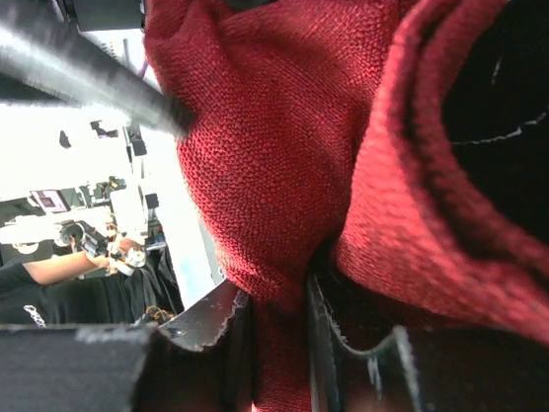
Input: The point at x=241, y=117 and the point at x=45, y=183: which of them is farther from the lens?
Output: The point at x=45, y=183.
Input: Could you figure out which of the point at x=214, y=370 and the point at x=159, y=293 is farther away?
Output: The point at x=159, y=293.
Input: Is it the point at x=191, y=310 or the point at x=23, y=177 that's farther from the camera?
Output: The point at x=23, y=177.
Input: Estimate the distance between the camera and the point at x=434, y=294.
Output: 7.2 cm.
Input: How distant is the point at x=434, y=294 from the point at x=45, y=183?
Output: 324.4 cm.
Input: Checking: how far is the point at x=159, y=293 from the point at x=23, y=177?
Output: 234.5 cm.
